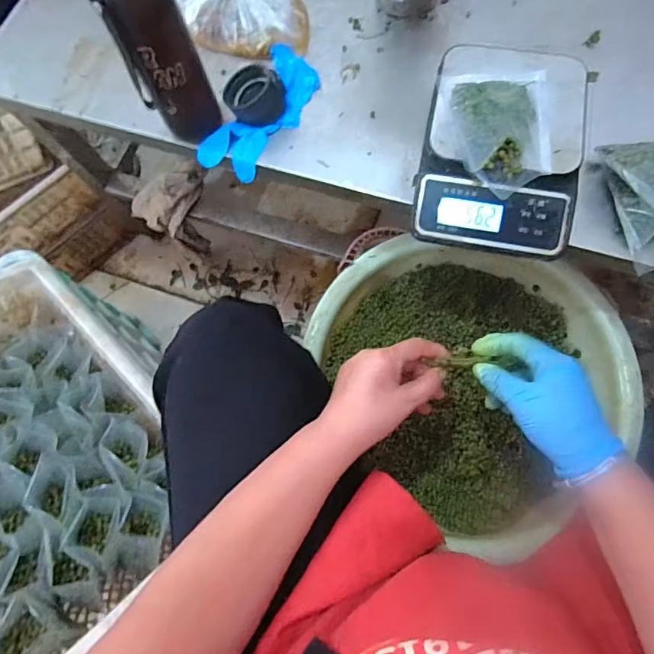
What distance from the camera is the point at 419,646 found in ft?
0.996

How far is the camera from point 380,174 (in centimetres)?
49.7

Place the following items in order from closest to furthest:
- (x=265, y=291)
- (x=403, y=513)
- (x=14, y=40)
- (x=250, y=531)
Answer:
(x=250, y=531) < (x=403, y=513) < (x=14, y=40) < (x=265, y=291)

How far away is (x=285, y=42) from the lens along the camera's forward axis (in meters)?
0.539

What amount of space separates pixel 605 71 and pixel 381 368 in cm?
43.8

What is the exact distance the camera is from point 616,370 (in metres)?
0.527

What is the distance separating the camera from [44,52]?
591 mm

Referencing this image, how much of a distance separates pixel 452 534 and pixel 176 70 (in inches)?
21.82

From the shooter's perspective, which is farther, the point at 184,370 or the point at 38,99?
the point at 38,99

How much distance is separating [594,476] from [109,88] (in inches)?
25.09

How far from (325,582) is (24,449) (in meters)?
0.427

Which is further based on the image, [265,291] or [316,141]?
[265,291]

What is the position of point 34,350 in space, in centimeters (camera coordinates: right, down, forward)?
(-38.7, 3.0, 66.0)

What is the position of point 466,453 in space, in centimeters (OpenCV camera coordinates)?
(16.3, 14.6, 54.4)

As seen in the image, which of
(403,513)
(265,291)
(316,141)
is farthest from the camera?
(265,291)

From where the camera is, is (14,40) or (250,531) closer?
(250,531)

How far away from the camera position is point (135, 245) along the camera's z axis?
996 mm

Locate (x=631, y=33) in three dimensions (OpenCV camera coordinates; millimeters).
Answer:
(358, -345, 515)

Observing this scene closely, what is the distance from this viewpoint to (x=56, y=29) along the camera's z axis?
0.594 meters

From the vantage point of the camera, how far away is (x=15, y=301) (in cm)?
66.9

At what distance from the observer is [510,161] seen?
41.8cm

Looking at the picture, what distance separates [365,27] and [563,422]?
0.503 meters

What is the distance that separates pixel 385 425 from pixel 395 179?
258 millimetres
